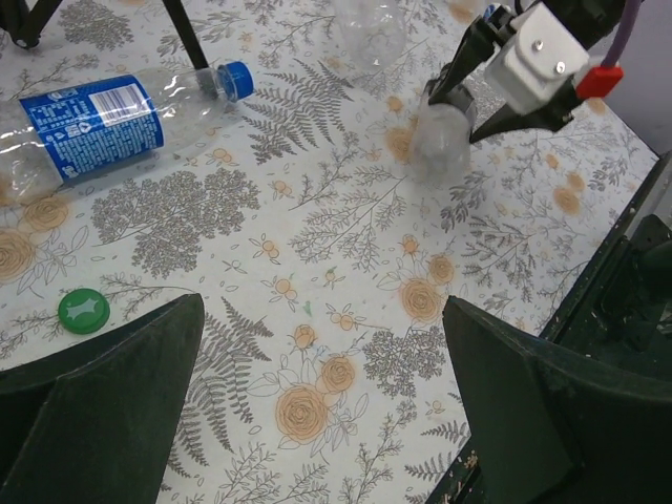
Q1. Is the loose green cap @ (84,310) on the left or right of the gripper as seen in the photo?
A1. left

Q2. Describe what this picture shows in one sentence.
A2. A close view of a table with a floral-patterned cover, holding a clear plastic bottle with a blue label lying on its side and a green cap, while a robotic gripper at the upper right reaches toward a clear cup-like object and two dark jaws frame the bottom.

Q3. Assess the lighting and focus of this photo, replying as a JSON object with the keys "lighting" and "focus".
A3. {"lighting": "fairly even, with no harsh shadows on the table", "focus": "mostly clear, with the tabletop pattern easy to make out"}

